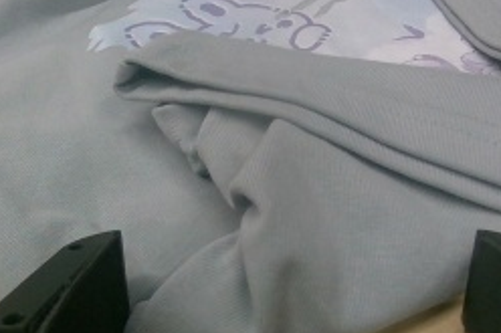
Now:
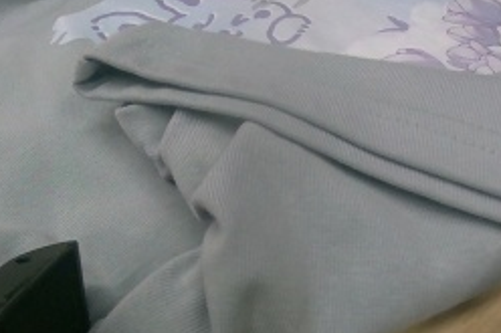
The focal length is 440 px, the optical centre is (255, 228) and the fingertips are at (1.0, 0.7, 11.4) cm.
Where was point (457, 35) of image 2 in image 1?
[470, 42]
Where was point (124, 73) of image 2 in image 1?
[161, 76]
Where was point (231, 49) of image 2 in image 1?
[260, 54]
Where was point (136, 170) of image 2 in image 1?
[170, 166]
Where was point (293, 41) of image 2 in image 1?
[315, 48]
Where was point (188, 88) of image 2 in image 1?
[221, 89]
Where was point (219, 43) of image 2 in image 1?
[248, 48]
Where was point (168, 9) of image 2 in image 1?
[195, 19]
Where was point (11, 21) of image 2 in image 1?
[49, 30]
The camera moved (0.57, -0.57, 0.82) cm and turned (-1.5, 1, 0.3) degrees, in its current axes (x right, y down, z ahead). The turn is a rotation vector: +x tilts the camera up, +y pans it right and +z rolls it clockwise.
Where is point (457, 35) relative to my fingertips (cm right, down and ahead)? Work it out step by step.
Same point in image 1: (470, 42)
Lens distortion: small
Corrected for the turn = (470, 42) rotated by (1.5, -1, -0.3) degrees = (462, 29)
Parallax in y = 29 − 35 = -6 px, too small to triangulate
Depth by eye ≈ 16.1 cm
Right of the camera ≈ 7.5 cm
Down from the camera ≈ -7.2 cm
Offset = (right, down, depth) − fingertips = (7.5, -7.2, 16.1) − (1.0, 0.7, 11.4) = (6.5, -7.9, 4.7) cm
Is that point where the fingertips would close? no
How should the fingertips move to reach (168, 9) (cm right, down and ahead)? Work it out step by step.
Same point in image 1: (195, 19)
Lens distortion: small
Corrected for the turn = (195, 19) rotated by (1.5, -1, -0.3) degrees = (185, 4)
Parallax in x = 185 − 168 = 17 px
Pixels from centre = 185 − 255 = -70 px
Depth = (focal length × move right − pixels from centre × move ahead) ÷ parallax = (440 × 0.57 − (-70) × 0.82) ÷ 17 = (250.8 − (-57.4)) ÷ 17 = 308.2 ÷ 17 = 18.1 cm
Right of the camera = (x − centre x) × depth ÷ focal length = (168 − 255) × 18.1 ÷ 440 = -3.6 cm
Down from the camera = (y − centre y) × depth ÷ focal length = (9 − 228) × 18.1 ÷ 440 = -9.0 cm
Offset = (right, down, depth) − fingertips = (-3.6, -9.0, 18.1) − (1.0, 0.7, 11.4) = (-4.6, -9.7, 6.7) cm
Is that point where the fingertips would close? no
